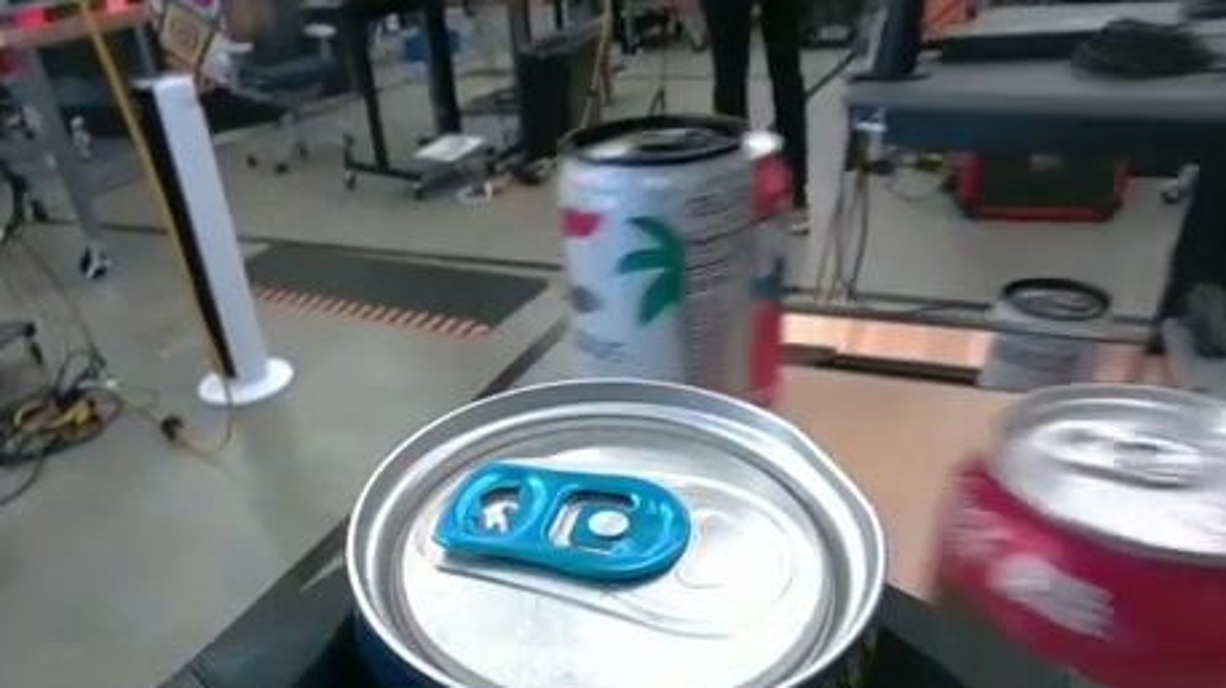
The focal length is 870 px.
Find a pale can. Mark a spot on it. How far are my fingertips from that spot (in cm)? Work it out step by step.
Where the fingertips would meet: pixel (602, 598), depth ~ 11.0 cm
Pale can: pixel (654, 199), depth ~ 23.4 cm
Forward = object depth - fingertip depth = 23.4 - 11.0 = 12.4 cm
Right of the fingertips ~ 2.6 cm
Down from the fingertips ~ -8.6 cm
Straight-line distance = sqrt(forward**2 + right**2 + down**2) = sqrt(12.4**2 + 2.6**2 + (-8.6)**2) = 15.3 cm
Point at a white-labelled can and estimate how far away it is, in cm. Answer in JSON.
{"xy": [1039, 357], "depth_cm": 43.9}
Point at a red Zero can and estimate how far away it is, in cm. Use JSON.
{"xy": [1147, 496], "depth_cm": 14.4}
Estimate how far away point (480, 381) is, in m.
2.585
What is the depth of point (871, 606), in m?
0.077
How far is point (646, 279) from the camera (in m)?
0.245
